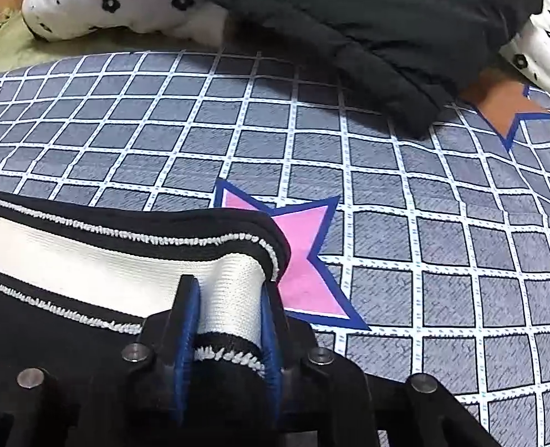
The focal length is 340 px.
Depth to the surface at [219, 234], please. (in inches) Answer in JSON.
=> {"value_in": 4.5}
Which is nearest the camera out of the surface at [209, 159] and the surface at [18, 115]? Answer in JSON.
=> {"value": "surface at [209, 159]"}
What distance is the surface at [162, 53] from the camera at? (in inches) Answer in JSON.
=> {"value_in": 13.1}
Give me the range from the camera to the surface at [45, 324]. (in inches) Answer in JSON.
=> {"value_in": 4.0}
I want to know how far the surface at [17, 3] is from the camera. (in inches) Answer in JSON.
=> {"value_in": 24.4}
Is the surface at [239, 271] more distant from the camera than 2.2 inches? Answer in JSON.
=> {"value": true}
